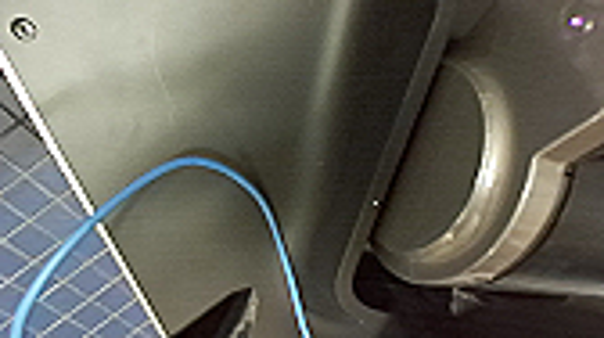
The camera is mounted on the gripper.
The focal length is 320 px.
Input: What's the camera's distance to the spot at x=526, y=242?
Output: It's about 12.2 cm away.
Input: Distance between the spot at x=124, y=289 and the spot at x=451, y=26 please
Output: It's about 60.5 cm.
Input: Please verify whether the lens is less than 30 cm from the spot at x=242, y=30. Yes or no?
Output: Yes
